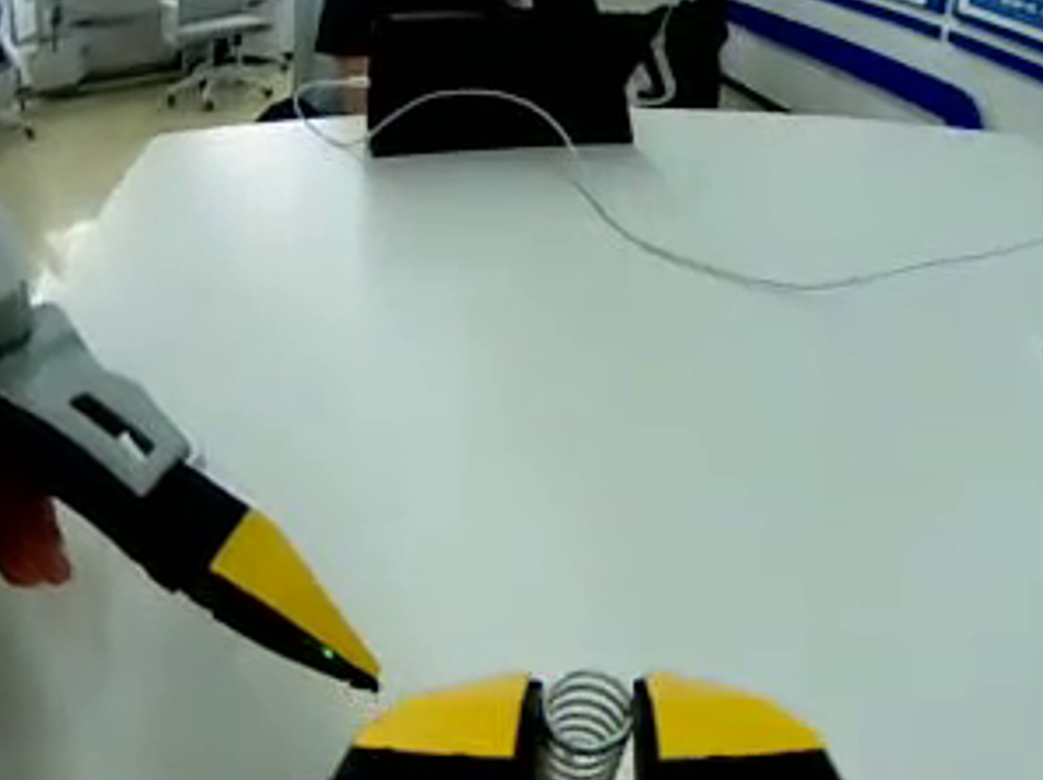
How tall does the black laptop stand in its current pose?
Its top is 0.105 metres up.

